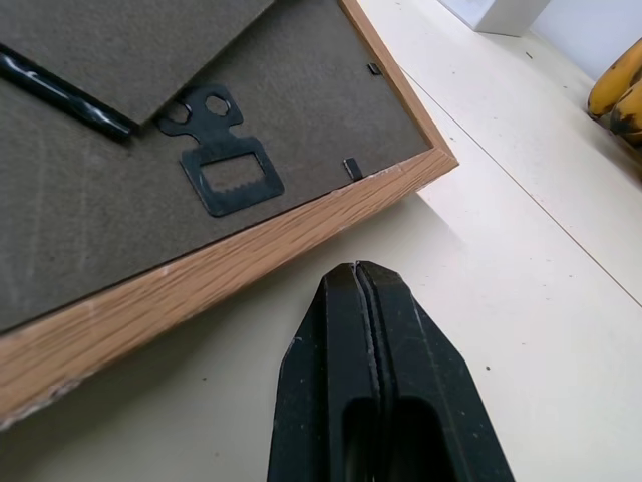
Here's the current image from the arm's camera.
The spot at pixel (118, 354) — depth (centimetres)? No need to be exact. 6
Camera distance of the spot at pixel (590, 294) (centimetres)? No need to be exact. 17
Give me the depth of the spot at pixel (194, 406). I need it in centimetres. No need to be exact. 8
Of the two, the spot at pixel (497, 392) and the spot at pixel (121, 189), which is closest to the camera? spot at pixel (121, 189)
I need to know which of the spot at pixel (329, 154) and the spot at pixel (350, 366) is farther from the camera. spot at pixel (329, 154)
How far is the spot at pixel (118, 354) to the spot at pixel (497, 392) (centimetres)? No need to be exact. 10
